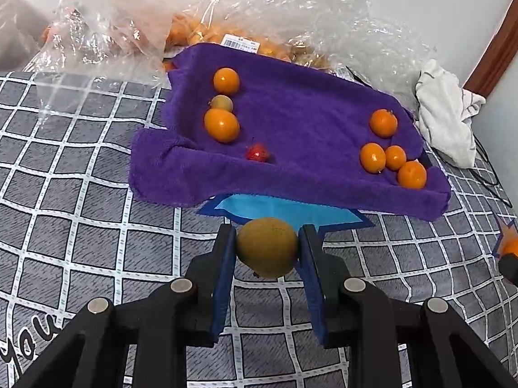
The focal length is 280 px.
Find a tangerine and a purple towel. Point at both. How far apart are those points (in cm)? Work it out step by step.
Tangerine: at (221, 124), depth ≈ 26.8 cm
Purple towel: at (310, 118), depth ≈ 36.5 cm
Difference in the image plane ≈ 10.4 cm
Depth difference = 36.5 − 26.8 = 9.7 cm
Total distance = √(difference in the image plane² + depth difference²) = √(10.4² + 9.7²) = 14.2 cm
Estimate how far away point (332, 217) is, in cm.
26.9
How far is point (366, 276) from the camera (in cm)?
23.2
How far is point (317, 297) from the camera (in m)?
0.079
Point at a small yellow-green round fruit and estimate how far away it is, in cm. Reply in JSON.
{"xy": [267, 244], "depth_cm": 10.9}
